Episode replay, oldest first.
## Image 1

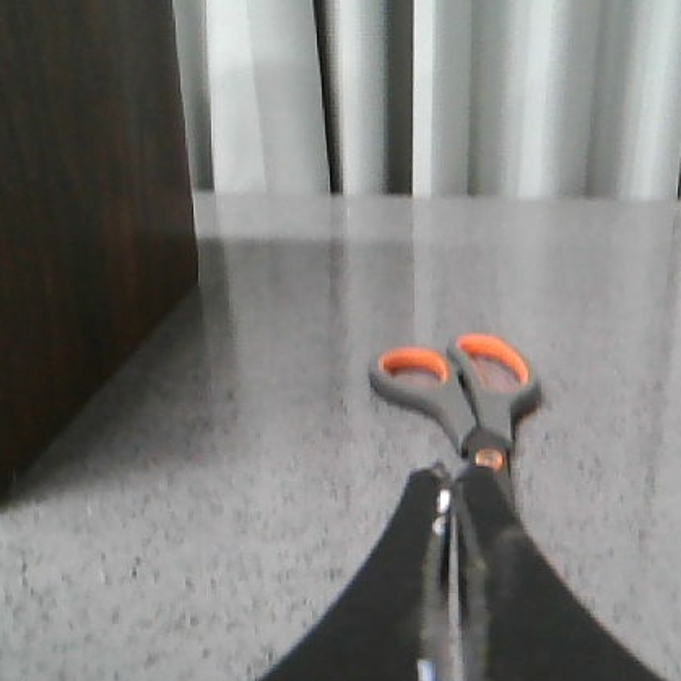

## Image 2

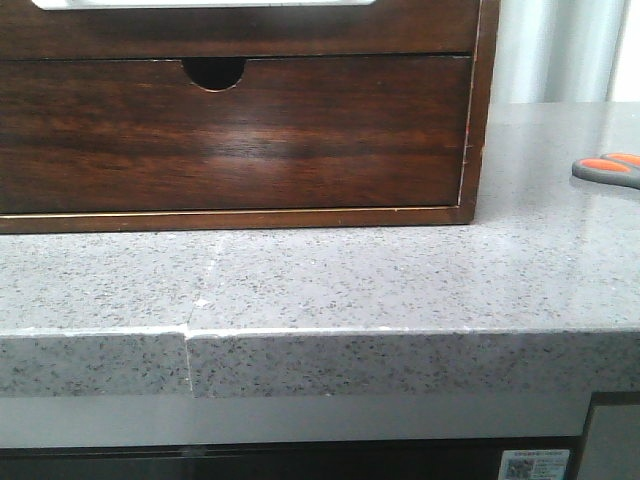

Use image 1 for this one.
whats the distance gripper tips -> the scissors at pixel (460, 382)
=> Straight-line range from the fingertips to the scissors at pixel (460, 382): 26.8 centimetres.
